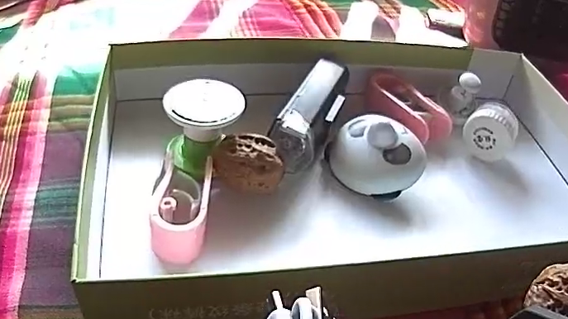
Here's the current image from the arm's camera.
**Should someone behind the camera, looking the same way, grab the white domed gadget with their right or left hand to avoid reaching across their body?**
right

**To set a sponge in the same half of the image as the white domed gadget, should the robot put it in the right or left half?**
right

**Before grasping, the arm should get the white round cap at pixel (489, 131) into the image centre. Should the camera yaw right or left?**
right

